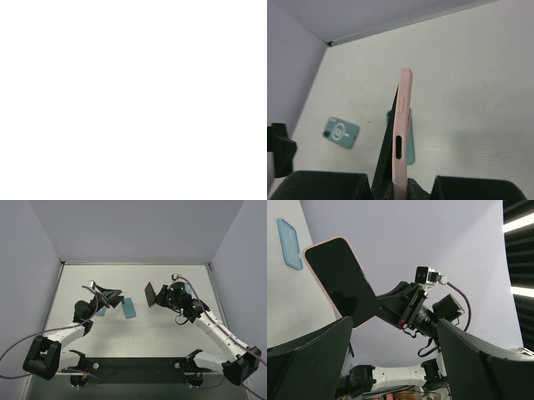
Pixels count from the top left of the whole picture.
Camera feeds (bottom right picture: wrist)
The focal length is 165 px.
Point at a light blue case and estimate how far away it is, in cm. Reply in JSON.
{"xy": [290, 244], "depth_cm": 51.2}
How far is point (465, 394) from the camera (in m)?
0.09
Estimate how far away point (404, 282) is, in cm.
37.7
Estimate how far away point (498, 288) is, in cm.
87.1
